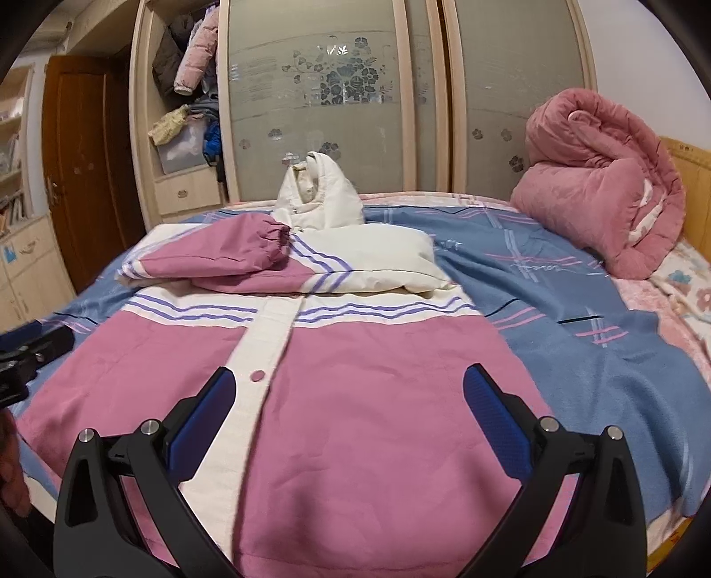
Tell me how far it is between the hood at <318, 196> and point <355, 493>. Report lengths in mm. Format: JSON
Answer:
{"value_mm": 569}
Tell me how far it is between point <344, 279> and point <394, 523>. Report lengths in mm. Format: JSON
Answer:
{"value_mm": 293}
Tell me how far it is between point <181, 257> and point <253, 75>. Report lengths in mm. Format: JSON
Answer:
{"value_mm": 1001}
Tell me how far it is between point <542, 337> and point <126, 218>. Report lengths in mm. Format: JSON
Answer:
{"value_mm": 2679}
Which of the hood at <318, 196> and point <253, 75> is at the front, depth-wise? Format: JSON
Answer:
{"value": "hood at <318, 196>"}
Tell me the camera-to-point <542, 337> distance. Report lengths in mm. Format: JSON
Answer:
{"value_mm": 260}
